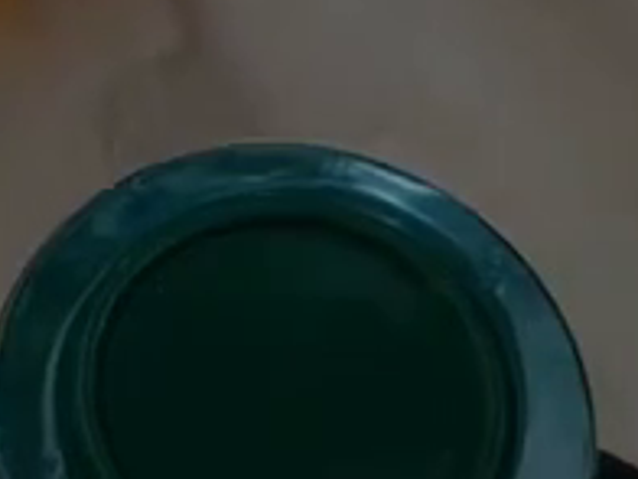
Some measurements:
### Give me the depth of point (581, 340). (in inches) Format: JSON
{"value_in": 13.1}

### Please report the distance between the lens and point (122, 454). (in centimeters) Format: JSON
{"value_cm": 7.5}

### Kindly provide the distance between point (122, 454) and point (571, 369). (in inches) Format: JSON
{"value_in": 1.4}

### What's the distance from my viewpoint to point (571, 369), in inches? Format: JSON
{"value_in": 3.3}

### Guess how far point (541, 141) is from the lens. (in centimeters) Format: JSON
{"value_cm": 35.9}

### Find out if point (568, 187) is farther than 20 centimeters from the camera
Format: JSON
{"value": true}

